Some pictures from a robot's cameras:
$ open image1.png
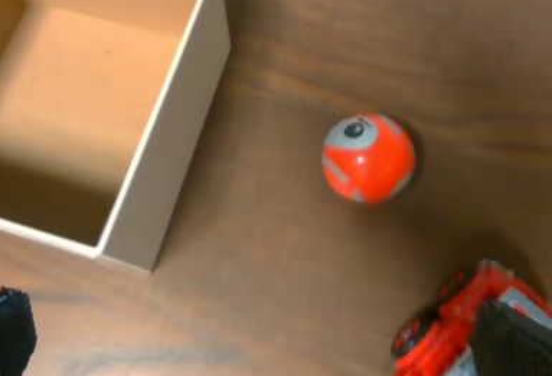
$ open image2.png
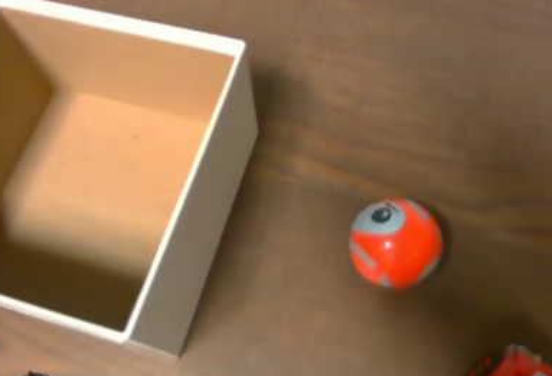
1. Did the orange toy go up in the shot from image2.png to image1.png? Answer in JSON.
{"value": "yes"}
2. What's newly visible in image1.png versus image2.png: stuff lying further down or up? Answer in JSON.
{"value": "down"}
